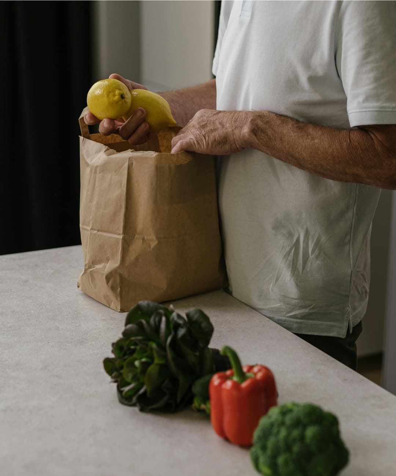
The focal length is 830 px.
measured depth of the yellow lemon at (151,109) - 131 cm
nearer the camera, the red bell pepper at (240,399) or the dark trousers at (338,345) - The red bell pepper
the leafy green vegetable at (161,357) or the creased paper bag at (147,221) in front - The leafy green vegetable
